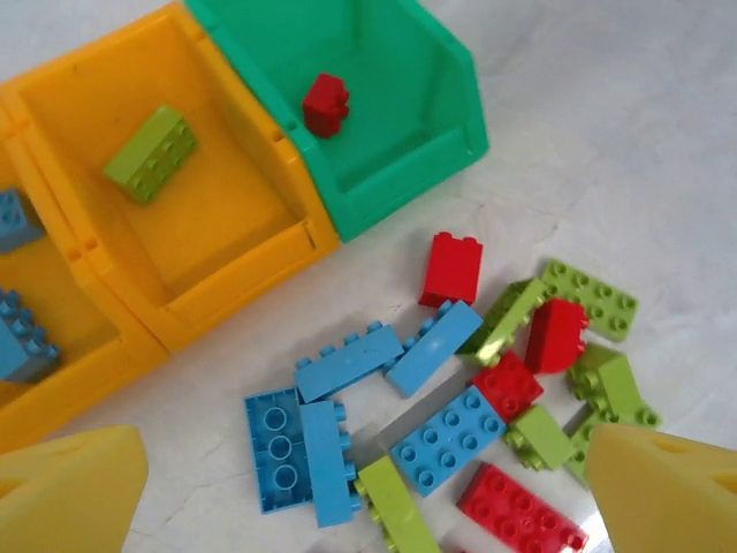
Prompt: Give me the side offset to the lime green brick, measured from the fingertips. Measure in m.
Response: Roughly 0.14m left.

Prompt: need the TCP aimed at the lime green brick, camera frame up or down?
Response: Move the hand up.

